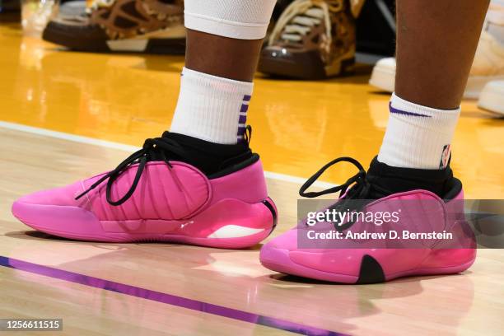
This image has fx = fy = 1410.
Sanity check: how long is the pink sneaker's sole at (158, 227) really?

0.32 metres end to end.

Distance of the pink sneaker at (161, 199) relative to the black shoelace at (142, 160)?

0.05 metres or so.

From the image, estimate how long the pink sneaker at (161, 199) really is.

Looks like 0.31 metres.

I'm about to grab the white crew sock at (417, 135). How wide is it?

About 0.09 metres across.

Say how far the pink sneaker's sole at (158, 227) is from the white crew sock at (417, 135).

I get 0.34 metres.

Can I get the width of the pink sneaker at (161, 199)?

Around 0.13 metres across.

